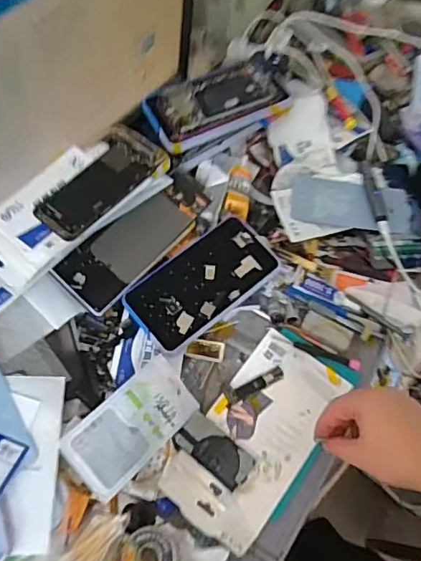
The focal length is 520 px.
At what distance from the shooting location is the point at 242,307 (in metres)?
0.65

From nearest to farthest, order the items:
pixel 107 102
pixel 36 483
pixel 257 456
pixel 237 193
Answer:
1. pixel 36 483
2. pixel 257 456
3. pixel 107 102
4. pixel 237 193

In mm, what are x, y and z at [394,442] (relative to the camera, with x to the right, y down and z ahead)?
(158, 139, 447)

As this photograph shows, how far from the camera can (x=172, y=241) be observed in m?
0.67

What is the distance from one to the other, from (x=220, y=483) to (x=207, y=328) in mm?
175

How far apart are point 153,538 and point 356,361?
11.92 inches

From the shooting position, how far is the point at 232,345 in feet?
2.12

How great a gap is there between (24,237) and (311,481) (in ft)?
1.36

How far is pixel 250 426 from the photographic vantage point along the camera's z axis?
59.2 centimetres

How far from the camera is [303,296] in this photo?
65.7 centimetres

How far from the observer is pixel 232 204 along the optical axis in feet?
2.30

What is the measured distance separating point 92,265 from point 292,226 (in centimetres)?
26.2

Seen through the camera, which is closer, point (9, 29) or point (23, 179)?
point (9, 29)

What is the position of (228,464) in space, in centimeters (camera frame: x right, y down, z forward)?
(2.0, 20.4, 57.2)

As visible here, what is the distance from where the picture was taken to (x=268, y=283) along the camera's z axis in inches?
25.86

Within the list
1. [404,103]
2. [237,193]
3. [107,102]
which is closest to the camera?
[107,102]

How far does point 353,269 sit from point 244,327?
168 millimetres

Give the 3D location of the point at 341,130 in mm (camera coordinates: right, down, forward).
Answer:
(186, -214, 742)

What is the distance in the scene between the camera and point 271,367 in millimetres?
621

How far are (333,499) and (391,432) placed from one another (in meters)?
1.04

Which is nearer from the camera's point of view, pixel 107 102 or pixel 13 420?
pixel 13 420

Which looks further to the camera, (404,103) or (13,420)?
(404,103)

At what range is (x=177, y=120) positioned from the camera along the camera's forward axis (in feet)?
2.23
